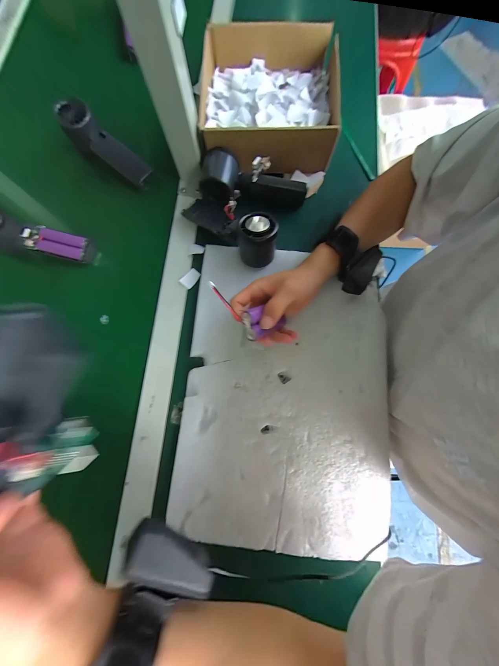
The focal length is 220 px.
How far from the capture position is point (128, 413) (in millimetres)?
585

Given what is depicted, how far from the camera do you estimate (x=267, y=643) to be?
0.166m

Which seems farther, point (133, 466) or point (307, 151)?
point (307, 151)

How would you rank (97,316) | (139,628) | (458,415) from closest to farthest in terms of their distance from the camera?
(139,628) → (458,415) → (97,316)

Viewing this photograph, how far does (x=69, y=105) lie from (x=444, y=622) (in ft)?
2.246

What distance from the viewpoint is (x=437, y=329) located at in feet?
0.773

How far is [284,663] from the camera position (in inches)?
6.21

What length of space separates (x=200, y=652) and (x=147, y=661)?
0.035 metres

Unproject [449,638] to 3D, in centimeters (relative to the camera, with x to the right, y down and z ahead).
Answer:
(11.3, 17.2, 12.5)

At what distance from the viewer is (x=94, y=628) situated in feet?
0.455

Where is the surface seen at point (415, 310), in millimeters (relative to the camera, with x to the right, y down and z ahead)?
(204, -27, 272)

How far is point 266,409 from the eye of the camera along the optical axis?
30.8 cm

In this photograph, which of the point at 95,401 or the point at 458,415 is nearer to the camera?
the point at 458,415

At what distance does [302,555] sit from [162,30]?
0.589 meters

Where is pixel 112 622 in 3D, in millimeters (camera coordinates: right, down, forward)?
(-89, 186, 143)

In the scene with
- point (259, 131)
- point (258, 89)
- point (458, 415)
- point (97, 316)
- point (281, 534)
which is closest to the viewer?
point (458, 415)

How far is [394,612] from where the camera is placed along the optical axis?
0.524ft

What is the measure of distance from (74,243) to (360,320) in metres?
0.449

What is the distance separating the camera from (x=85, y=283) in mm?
510

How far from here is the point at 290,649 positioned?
0.167 m

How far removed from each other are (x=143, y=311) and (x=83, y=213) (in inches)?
11.06

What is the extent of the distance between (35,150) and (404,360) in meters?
0.747

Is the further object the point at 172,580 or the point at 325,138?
the point at 325,138
